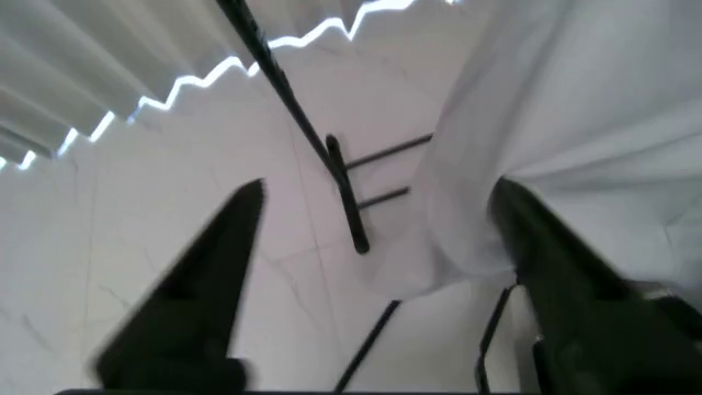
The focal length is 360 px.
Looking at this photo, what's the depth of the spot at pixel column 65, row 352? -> 43.5 inches
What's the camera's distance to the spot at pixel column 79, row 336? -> 44.0 inches
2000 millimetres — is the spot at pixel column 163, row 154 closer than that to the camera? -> Yes
